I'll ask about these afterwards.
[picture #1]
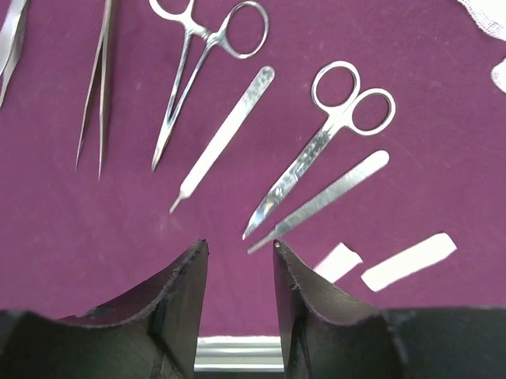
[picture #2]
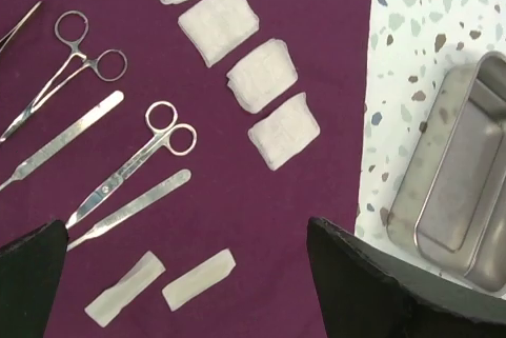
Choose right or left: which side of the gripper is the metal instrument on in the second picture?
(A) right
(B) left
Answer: B
